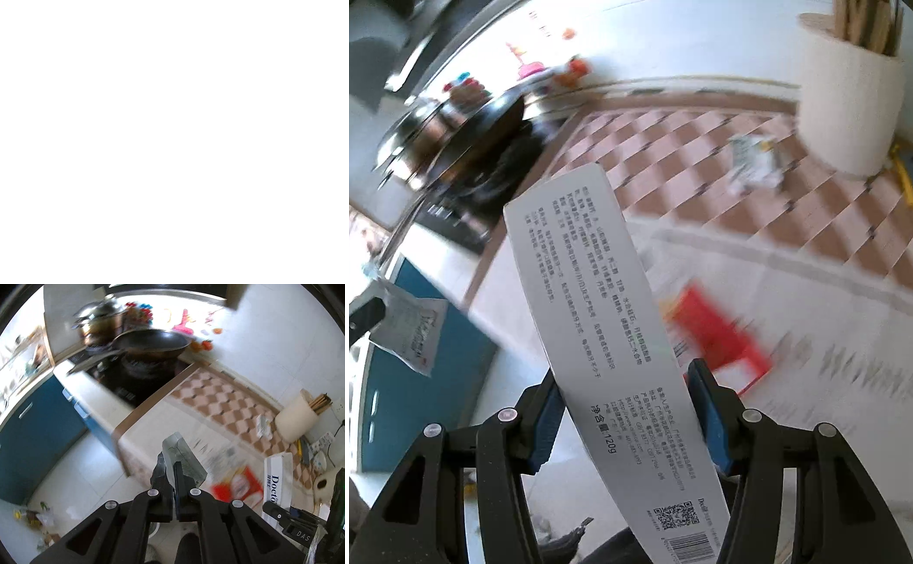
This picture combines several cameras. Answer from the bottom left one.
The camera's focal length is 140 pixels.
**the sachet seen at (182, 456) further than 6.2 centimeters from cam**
Yes

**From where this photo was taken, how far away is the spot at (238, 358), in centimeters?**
Around 52.2 centimeters

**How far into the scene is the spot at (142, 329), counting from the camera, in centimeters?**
Around 52.5 centimeters

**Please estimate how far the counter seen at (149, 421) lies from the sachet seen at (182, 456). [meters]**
Around 0.284 meters

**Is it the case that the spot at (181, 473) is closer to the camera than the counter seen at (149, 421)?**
Yes

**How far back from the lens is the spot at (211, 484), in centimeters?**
Around 31.3 centimeters

